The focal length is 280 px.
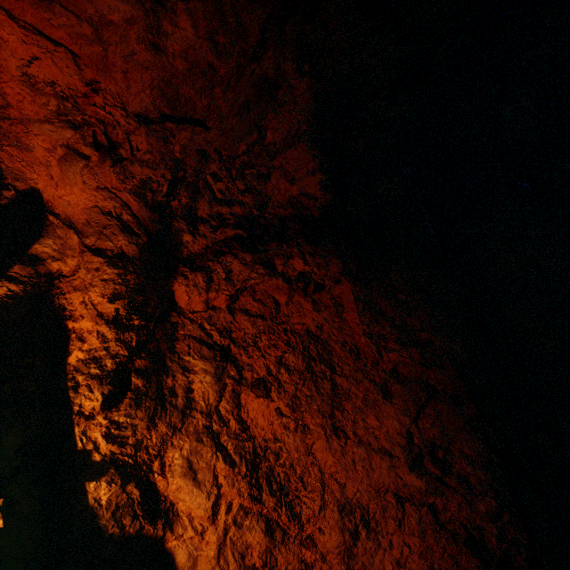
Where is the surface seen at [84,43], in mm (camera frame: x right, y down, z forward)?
(-1347, -1621, 1911)

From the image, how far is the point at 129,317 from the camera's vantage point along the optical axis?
2.58 metres

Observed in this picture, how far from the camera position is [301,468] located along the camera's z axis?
2354 mm

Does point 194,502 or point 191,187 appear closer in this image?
point 194,502

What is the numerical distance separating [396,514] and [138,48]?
380 cm

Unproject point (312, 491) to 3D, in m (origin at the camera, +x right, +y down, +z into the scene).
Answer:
(0.22, 1.66, 2.29)

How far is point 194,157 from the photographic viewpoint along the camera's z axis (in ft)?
9.22

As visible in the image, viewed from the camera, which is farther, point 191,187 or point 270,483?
point 191,187

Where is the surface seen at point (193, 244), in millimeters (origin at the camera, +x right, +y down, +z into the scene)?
(-947, -420, 2957)

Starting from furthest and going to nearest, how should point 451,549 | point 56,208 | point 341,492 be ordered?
point 56,208 > point 341,492 > point 451,549

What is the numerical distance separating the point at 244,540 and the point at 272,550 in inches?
9.2

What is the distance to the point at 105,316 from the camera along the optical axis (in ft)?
8.30

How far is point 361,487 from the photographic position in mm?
2203

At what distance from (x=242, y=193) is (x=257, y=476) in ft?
8.81

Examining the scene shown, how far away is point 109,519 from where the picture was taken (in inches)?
86.0

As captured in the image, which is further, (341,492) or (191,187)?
(191,187)

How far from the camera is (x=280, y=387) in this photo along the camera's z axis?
2512mm

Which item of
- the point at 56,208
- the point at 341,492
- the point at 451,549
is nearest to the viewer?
the point at 451,549

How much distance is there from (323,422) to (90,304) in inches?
91.0

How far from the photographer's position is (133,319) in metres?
2.59

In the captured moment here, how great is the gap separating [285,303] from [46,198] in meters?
2.41

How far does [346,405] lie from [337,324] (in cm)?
70

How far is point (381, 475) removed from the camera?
2193 mm
